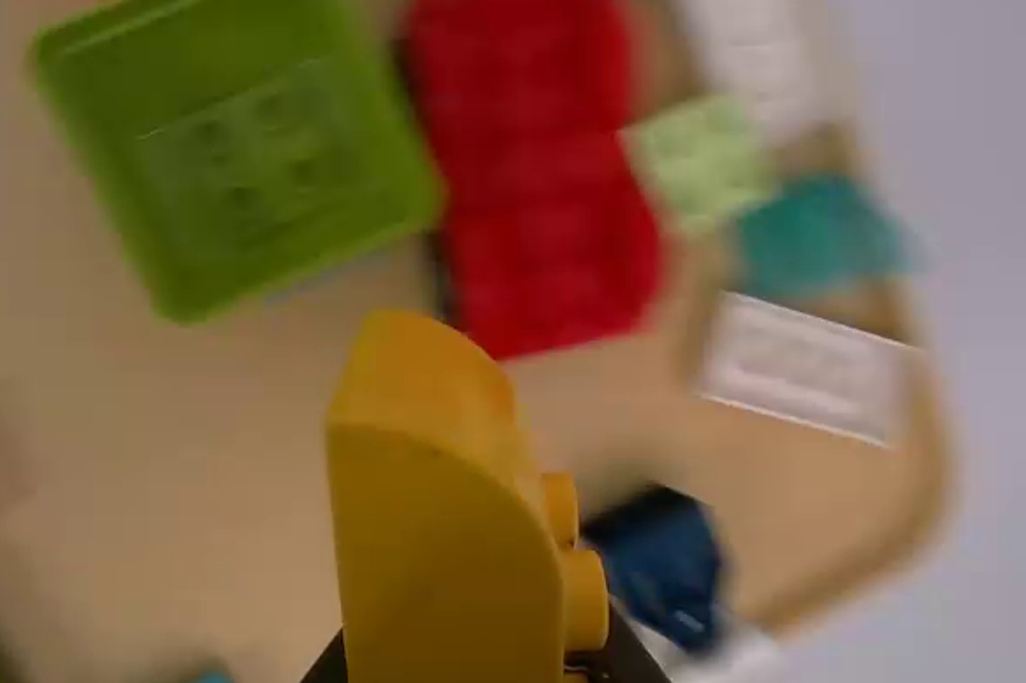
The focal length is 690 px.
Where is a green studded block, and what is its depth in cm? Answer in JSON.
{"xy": [698, 154], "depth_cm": 20.4}
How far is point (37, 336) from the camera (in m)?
0.19
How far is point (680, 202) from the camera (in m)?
0.20
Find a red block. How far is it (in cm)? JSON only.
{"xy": [518, 60], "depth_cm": 18.3}
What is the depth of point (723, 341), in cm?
21.5
